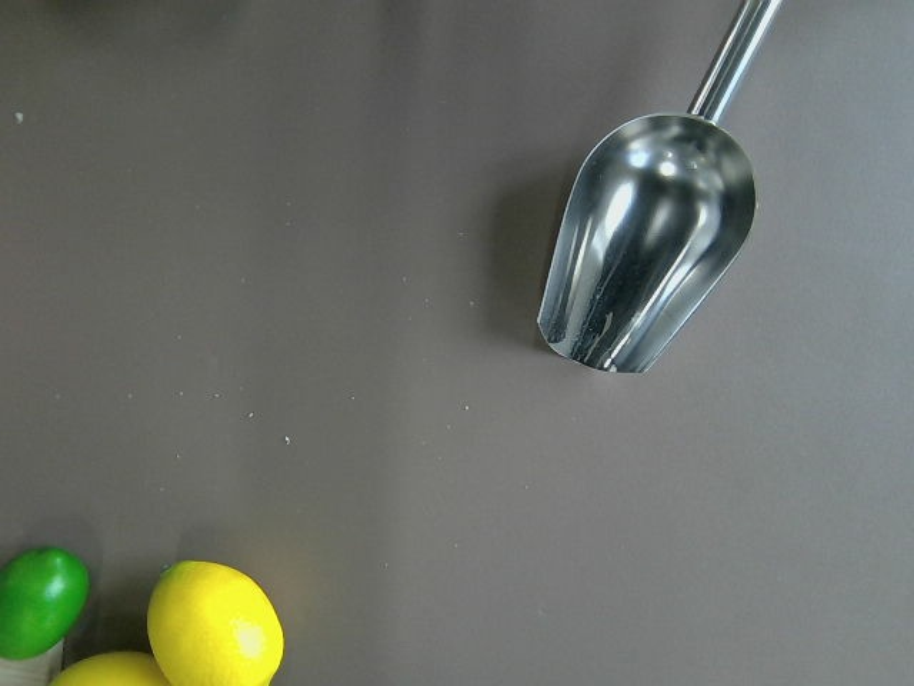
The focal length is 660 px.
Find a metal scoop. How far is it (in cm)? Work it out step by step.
Pixel: (661, 203)
Endpoints: (592, 152), (754, 206)
Size in pixels = √((754 - 592)² + (206 - 152)²) = 171 px
Actual size ≈ 9.1 cm
Depth = focal length · actual size / size in pixels = 660 · 9.1 / 171 = 35.1 cm
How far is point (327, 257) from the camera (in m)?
0.401
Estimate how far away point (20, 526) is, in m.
0.421
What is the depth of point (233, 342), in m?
0.407
